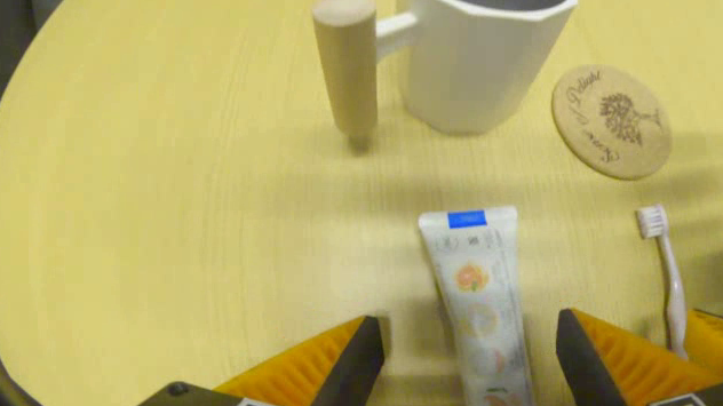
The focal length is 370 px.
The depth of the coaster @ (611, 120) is 20.1cm.
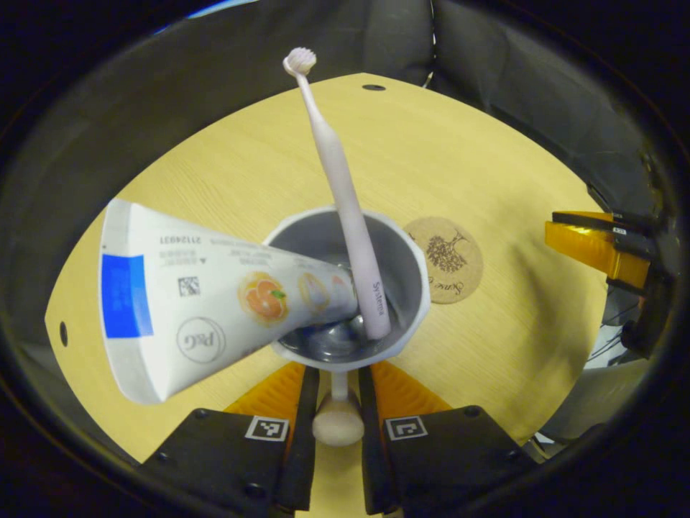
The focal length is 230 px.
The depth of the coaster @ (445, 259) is 23.7cm.
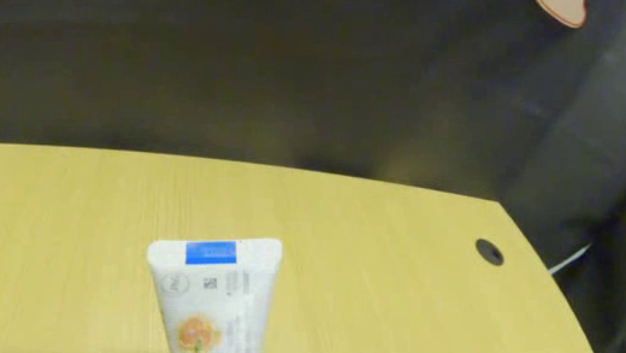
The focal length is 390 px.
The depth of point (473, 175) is 69.4cm.
